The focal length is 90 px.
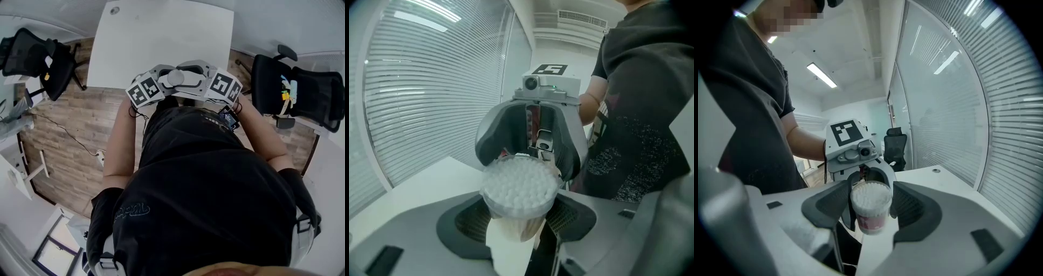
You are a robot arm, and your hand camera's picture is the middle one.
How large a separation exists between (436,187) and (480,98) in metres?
0.702

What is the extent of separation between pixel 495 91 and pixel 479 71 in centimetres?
28.5

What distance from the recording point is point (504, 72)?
91.2cm

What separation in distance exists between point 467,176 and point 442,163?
0.669 feet

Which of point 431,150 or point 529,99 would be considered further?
point 431,150

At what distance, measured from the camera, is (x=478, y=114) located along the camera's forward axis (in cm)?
74.0

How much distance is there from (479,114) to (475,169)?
50.0 centimetres

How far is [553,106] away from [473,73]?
73.4 cm

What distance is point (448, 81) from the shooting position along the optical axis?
40.7 cm

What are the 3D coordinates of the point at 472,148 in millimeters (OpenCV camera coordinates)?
(-424, 89, 734)

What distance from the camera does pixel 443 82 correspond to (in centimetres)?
37.5

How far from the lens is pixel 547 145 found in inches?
6.49

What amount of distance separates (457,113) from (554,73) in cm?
62.4

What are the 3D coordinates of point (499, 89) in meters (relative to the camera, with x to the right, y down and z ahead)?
(-0.232, -0.524, 0.931)

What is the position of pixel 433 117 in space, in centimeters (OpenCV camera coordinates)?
(-46.9, -12.1, 37.7)

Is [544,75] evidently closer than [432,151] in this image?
Yes

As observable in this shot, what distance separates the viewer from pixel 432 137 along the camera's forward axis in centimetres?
38.7

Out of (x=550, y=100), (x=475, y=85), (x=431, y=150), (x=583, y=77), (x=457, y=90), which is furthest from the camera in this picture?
(x=583, y=77)

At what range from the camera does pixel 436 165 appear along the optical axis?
0.390m

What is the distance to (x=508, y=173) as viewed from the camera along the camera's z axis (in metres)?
0.070

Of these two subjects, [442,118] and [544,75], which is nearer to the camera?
[544,75]

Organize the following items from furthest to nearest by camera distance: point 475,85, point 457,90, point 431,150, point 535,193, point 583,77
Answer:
point 583,77, point 475,85, point 457,90, point 431,150, point 535,193

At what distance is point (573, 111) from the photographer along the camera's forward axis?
9.9cm
